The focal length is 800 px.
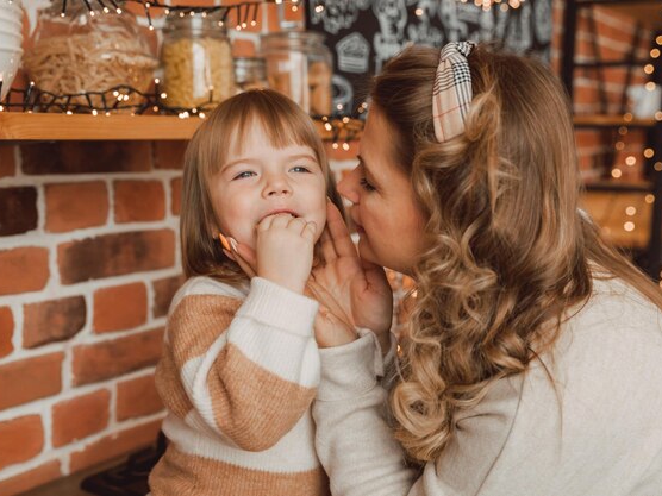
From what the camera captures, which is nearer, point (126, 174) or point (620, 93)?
point (126, 174)

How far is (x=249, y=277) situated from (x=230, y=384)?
27 centimetres

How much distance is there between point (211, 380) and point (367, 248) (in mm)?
320

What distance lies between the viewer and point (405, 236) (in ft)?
3.70

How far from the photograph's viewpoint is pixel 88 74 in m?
1.15

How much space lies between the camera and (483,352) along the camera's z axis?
1041 mm

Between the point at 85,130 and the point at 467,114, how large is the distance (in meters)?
0.51

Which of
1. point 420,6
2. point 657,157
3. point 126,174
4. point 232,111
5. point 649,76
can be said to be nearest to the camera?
point 232,111

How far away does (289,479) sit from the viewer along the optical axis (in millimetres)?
1190

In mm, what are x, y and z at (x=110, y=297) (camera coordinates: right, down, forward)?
(-413, 94, 1494)

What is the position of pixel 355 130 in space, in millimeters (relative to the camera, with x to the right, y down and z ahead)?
(49, -238, 1607)

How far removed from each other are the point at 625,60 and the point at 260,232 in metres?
2.98

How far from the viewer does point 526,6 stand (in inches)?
111

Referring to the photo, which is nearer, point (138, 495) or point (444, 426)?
point (444, 426)

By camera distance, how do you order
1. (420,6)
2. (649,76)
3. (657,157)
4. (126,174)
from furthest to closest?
1. (649,76)
2. (657,157)
3. (420,6)
4. (126,174)

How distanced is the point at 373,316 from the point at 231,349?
1.06 feet

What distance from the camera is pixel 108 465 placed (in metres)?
1.50

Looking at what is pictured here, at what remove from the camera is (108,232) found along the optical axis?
1475 mm

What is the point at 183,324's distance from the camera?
1.14 metres

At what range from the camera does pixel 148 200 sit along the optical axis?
5.07 ft

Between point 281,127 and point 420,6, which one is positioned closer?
point 281,127

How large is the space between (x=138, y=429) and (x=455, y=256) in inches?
33.7

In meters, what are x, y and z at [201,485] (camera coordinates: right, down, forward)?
(-0.19, 0.35, 1.18)
